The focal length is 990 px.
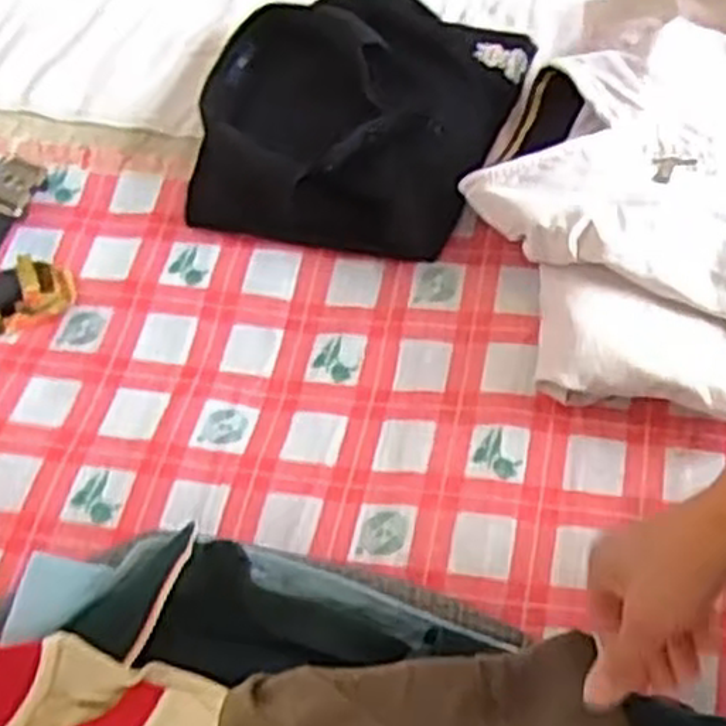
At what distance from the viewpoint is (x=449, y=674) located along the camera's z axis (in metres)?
0.511

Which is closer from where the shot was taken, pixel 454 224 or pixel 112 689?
pixel 112 689

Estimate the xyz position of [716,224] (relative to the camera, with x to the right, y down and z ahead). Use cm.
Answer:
(23.9, -9.4, 64.1)

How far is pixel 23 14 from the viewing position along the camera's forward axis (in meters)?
0.919

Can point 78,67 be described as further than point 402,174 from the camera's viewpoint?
Yes

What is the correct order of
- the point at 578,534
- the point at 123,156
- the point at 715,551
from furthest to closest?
the point at 123,156 → the point at 578,534 → the point at 715,551

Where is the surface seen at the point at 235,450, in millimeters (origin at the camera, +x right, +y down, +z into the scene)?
(-87, 61, 709)

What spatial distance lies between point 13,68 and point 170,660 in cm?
58.1

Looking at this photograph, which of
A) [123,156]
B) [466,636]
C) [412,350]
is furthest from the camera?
[123,156]

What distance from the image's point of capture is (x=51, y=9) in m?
0.920

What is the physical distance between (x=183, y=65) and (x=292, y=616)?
532 millimetres

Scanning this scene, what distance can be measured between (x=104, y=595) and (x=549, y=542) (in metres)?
0.266

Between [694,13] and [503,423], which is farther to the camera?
[694,13]

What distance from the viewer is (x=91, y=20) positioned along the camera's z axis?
0.916 meters

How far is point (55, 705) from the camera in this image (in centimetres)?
56.2

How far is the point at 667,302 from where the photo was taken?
25.47 inches

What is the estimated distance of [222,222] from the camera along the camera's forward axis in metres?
0.778

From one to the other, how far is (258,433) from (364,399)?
0.256ft

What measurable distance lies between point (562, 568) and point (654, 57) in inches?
15.26

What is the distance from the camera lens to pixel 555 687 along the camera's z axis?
49.8cm

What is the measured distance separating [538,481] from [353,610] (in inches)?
5.95

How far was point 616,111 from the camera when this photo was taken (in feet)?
2.339

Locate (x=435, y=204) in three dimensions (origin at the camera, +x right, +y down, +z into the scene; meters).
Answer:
(0.055, -0.118, 0.730)
